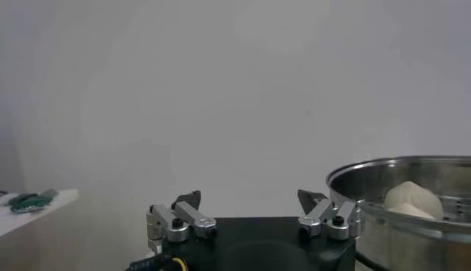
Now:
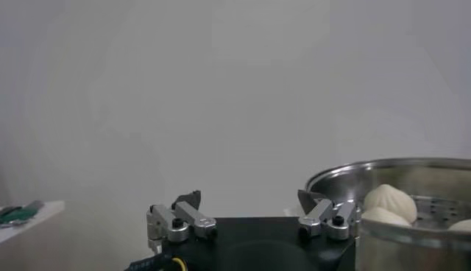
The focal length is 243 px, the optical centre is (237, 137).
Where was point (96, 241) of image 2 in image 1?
[107, 231]
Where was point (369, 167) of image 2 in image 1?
[392, 164]
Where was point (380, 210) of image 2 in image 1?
[406, 206]
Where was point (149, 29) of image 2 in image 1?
[165, 20]
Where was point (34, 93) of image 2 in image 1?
[50, 83]
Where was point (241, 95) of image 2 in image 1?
[257, 88]
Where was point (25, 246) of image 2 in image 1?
[39, 233]
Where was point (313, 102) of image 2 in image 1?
[331, 97]
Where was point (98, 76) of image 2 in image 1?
[114, 66]
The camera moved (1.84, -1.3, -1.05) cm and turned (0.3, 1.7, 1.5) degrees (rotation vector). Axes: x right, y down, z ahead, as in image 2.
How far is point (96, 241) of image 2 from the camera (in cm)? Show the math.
Same point in image 1: (107, 231)
Lens distortion: small
Corrected for the turn = (107, 231) rotated by (-0.3, -1.7, -1.5) degrees = (100, 238)
Disparity in x = 100 - 96 = 4 px, too small to triangulate
Estimated depth ≈ 68.2 cm
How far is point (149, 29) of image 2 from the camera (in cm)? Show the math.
Same point in image 1: (165, 20)
Lens distortion: small
Corrected for the turn = (165, 20) rotated by (-0.3, -1.7, -1.5) degrees = (154, 22)
Disparity in y = 22 - 29 = -7 px, too small to triangulate
Estimated depth ≈ 62.8 cm
